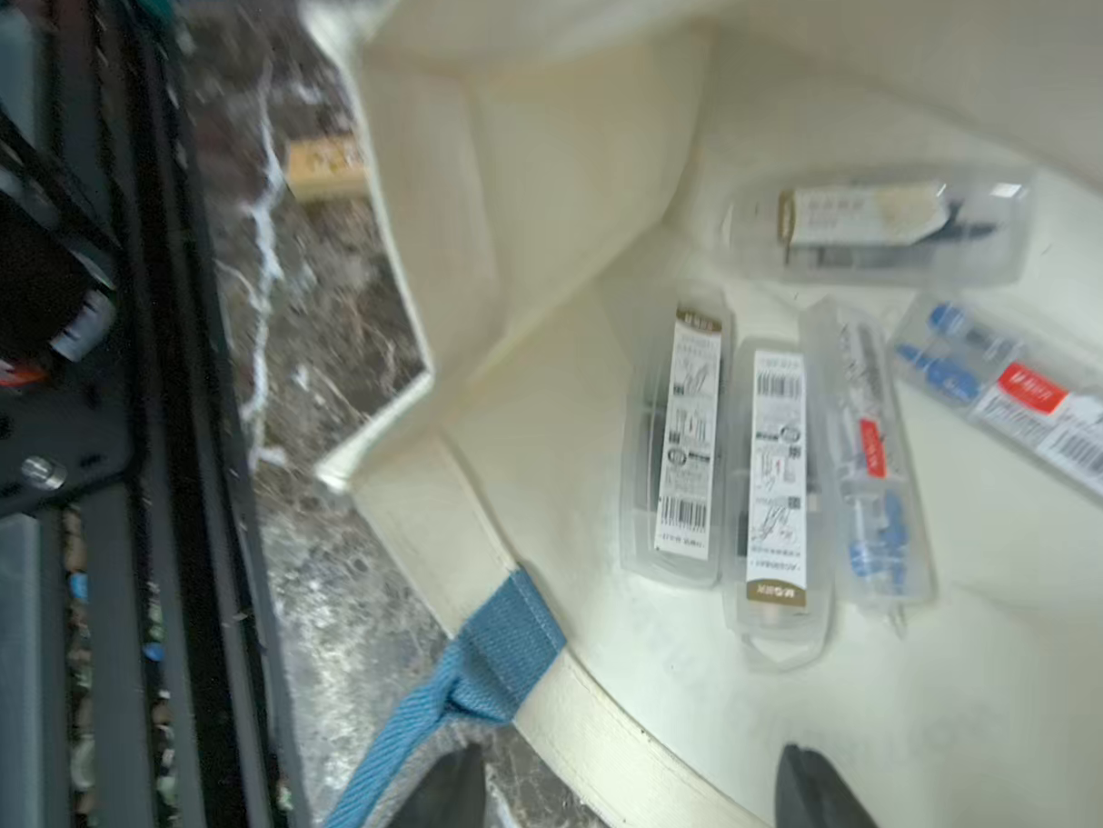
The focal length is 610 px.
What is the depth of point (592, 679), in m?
0.198
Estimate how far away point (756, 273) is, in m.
0.290
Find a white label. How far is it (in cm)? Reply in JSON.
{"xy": [696, 357], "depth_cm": 27.1}
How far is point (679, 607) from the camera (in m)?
0.228
